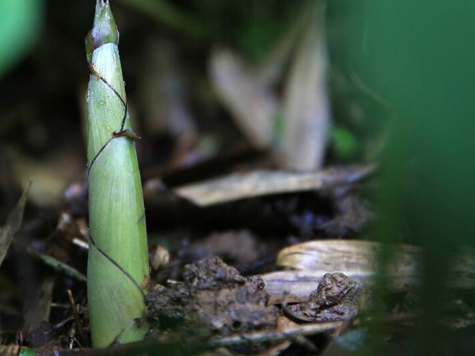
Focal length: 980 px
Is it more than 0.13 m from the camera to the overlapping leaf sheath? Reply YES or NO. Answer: YES
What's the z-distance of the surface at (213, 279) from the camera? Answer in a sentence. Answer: The surface at (213, 279) sits about 0.318 m away.
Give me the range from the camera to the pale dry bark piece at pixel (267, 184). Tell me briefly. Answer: 0.406 m from the camera.
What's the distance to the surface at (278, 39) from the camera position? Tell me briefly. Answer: 0.552 m, roughly.
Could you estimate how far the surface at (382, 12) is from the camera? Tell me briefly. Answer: Estimated at 0.240 m.
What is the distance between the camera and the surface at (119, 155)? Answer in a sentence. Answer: It's about 0.312 m away.
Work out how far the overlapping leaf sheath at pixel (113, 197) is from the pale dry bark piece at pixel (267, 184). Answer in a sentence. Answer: It comes to 0.115 m.
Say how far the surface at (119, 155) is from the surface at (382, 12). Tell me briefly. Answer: Approximately 0.104 m.
